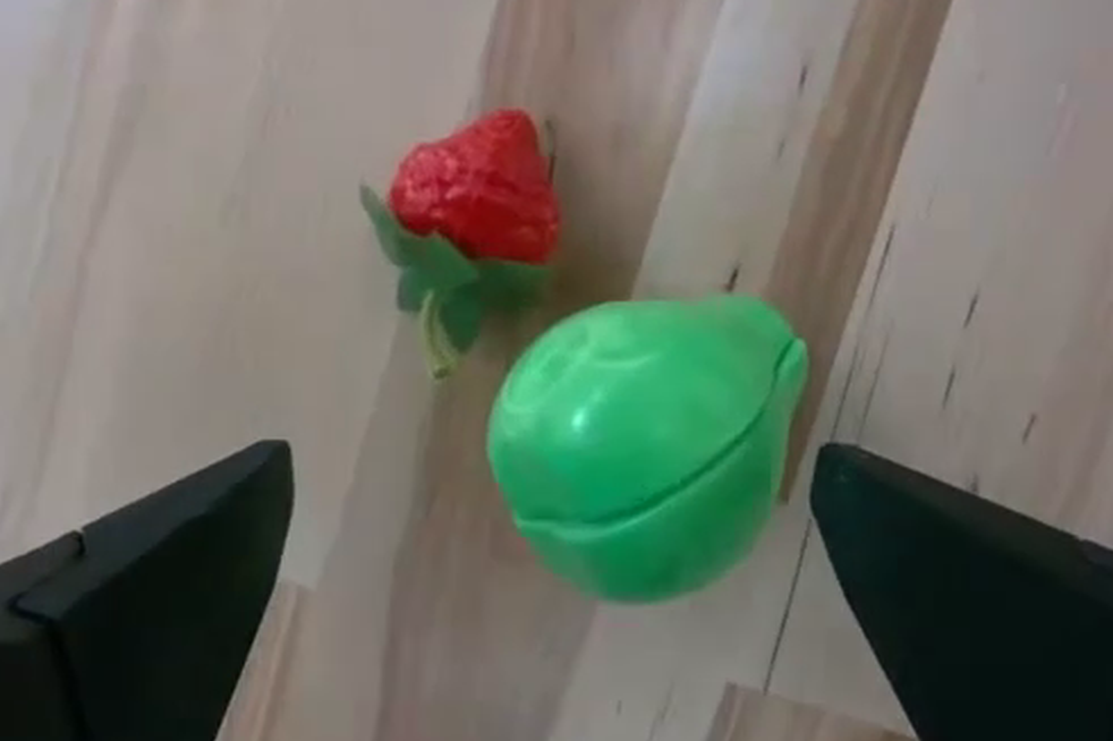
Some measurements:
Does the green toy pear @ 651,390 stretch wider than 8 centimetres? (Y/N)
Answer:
N.
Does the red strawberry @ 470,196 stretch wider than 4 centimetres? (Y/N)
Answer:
N.
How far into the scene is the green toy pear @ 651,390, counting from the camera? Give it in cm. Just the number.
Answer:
10.9
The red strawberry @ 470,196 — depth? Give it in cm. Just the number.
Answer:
12.6
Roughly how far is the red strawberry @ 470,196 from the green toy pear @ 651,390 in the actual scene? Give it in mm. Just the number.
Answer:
46
